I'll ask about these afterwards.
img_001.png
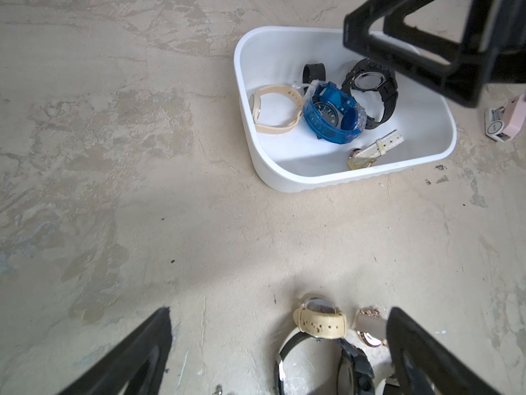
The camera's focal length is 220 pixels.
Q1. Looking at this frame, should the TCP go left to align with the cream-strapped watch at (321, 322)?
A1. No.

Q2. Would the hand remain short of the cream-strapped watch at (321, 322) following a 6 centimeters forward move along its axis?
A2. No.

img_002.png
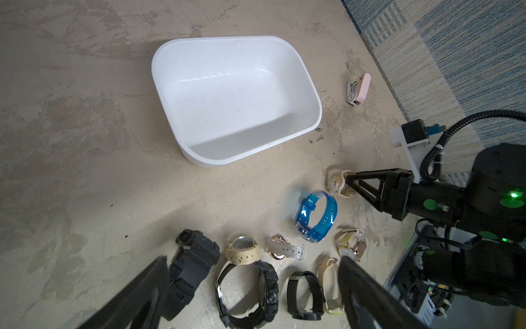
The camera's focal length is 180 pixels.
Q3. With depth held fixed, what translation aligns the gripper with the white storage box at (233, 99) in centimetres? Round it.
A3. Left by 3 centimeters, then up by 3 centimeters.

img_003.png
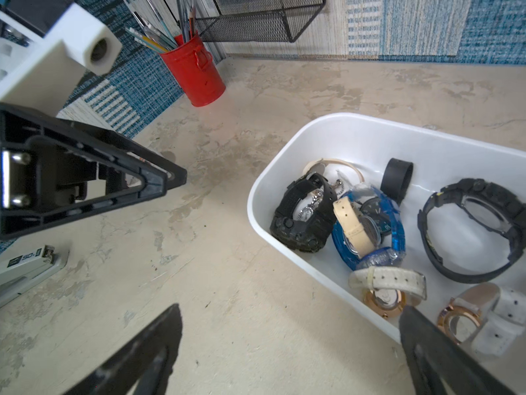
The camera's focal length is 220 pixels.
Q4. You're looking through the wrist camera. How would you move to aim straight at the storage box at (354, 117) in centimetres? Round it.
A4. Right by 7 centimeters, then up by 5 centimeters.

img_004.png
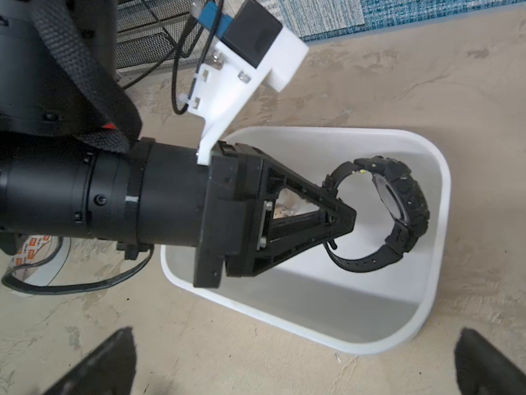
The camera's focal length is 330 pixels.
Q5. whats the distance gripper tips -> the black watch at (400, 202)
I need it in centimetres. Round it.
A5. 15 centimeters.

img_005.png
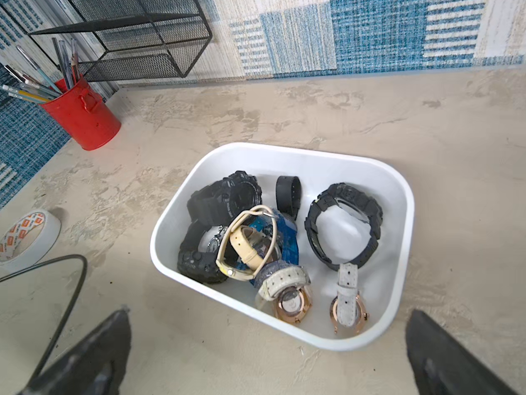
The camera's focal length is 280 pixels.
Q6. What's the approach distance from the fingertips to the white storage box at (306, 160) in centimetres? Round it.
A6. 23 centimeters.

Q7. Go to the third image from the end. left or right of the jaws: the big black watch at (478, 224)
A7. Right.

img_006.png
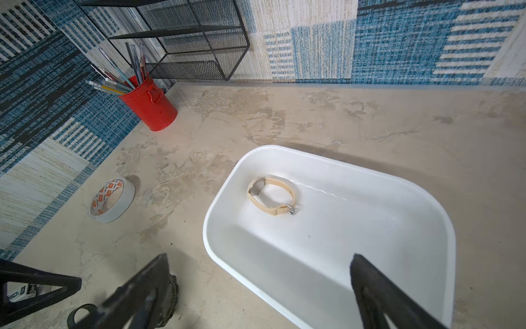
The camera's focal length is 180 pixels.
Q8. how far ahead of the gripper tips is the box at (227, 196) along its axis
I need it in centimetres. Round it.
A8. 16 centimeters.

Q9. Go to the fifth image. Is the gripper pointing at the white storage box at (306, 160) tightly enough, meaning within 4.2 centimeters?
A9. No.

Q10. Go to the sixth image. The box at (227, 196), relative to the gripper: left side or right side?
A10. Left.

